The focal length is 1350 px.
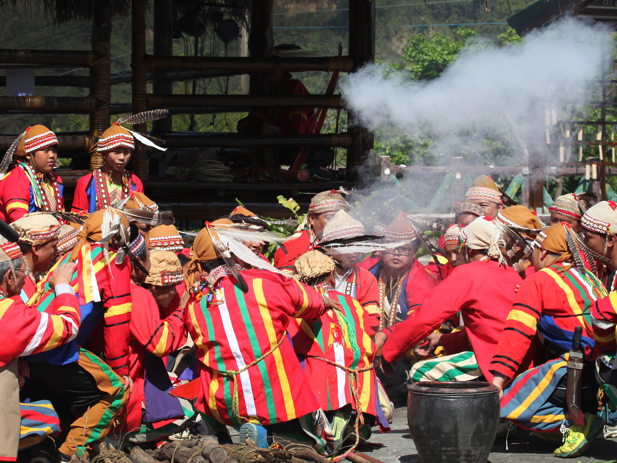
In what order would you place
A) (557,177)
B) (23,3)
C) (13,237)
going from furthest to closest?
(557,177), (23,3), (13,237)

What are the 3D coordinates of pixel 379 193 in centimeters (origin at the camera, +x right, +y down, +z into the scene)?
(72, -39, 1377)

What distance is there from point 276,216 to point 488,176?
10.0 ft

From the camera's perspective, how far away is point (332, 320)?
838 cm

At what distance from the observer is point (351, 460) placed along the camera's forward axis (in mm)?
7846

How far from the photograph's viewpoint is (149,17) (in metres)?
52.0

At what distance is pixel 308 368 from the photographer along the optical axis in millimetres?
8196

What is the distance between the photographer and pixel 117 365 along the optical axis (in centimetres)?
779

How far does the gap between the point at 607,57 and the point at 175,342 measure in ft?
63.7

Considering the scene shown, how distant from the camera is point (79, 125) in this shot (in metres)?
69.8

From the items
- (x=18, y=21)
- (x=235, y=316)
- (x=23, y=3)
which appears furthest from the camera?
(x=18, y=21)

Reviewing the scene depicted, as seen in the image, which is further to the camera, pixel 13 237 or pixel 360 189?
pixel 360 189

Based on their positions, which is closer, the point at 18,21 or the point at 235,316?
the point at 235,316

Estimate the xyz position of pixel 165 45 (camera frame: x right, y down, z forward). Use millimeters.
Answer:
(-2039, -2653, 19266)

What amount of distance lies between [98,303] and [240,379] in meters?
0.90

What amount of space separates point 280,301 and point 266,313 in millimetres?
109

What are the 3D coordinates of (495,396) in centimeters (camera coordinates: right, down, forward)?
(98, 86, 707)

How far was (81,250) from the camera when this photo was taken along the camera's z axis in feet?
25.0

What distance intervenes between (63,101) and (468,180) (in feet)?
41.3

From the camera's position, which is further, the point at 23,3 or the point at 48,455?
the point at 23,3

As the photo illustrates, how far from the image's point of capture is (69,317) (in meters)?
6.89

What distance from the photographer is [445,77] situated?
17.2 m

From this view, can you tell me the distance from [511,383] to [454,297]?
2.19ft
